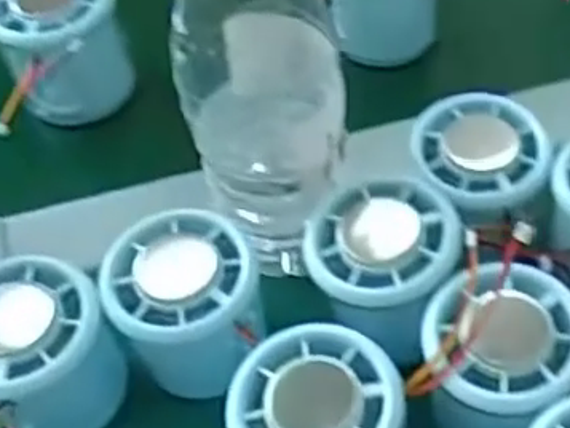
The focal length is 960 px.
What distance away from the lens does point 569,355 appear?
317mm

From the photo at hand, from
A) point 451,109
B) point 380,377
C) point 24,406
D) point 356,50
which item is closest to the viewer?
point 380,377

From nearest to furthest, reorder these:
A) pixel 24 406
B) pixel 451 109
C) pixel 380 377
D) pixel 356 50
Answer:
pixel 380 377 → pixel 24 406 → pixel 451 109 → pixel 356 50

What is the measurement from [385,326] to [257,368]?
7.0 cm

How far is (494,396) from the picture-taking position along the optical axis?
31.2 cm

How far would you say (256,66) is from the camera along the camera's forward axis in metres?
0.394

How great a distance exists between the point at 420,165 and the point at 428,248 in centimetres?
4.4

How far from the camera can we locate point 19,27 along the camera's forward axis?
0.457 meters

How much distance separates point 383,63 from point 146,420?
0.216 meters

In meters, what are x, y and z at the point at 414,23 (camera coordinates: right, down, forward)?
(0.065, -0.096, 0.478)

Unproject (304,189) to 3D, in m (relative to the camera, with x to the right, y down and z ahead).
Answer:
(0.007, -0.009, 0.366)

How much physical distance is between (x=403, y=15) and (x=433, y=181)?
0.137 m

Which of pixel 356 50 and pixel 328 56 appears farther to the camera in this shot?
pixel 356 50

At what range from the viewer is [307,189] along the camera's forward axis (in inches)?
14.39

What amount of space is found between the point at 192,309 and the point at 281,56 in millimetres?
112

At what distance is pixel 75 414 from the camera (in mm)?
374

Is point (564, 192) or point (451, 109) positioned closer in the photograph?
point (564, 192)

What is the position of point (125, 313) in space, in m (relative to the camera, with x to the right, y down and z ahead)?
(-0.057, 0.036, 0.355)

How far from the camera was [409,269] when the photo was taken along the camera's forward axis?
0.344 meters

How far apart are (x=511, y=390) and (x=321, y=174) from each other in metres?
0.110

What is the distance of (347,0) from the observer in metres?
0.479

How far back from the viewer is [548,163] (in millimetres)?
369

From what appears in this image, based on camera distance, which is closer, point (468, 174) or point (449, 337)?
point (449, 337)
